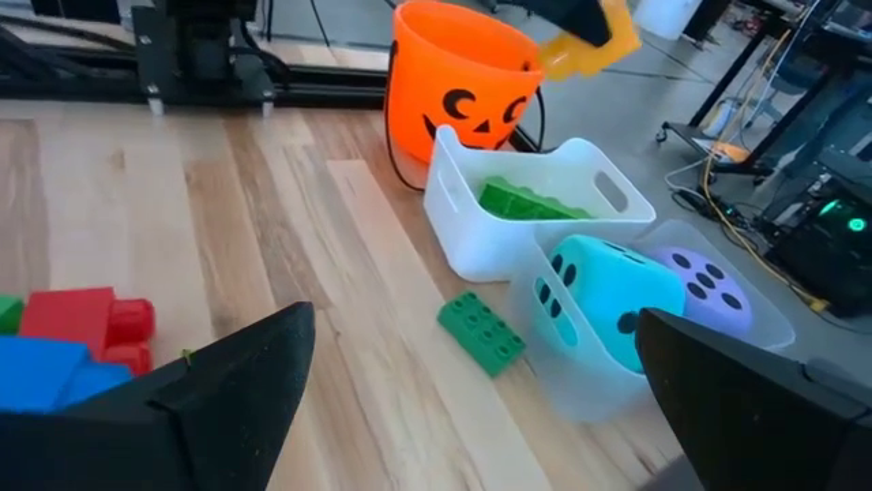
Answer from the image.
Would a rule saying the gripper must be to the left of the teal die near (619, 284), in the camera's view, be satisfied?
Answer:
yes
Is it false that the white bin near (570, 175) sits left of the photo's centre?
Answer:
yes
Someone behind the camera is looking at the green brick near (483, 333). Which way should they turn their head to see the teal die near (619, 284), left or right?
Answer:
right
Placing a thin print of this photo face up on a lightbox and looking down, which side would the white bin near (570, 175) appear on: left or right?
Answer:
right
